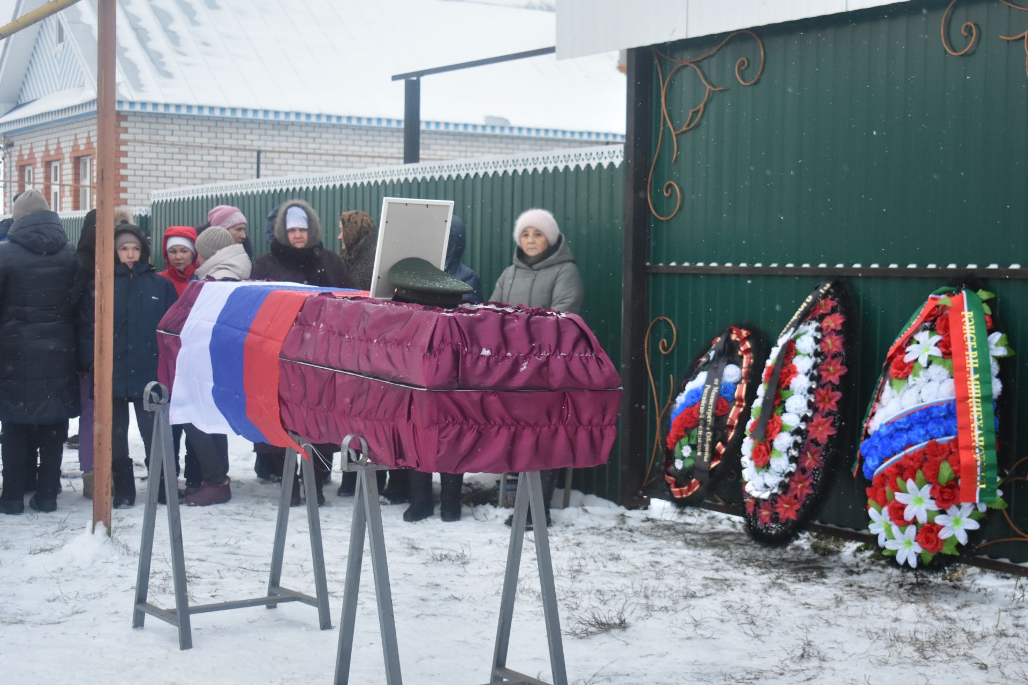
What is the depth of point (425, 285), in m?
3.81
